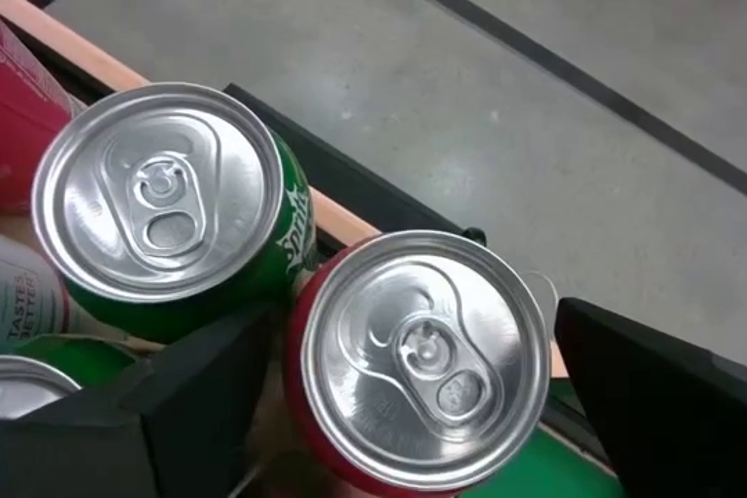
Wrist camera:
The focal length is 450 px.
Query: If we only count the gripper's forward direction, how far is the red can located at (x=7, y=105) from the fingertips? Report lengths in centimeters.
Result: About 9.0cm
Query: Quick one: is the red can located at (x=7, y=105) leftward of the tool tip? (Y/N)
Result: Y
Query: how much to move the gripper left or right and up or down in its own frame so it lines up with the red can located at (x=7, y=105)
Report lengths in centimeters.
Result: Left 16.0cm / up 4.6cm
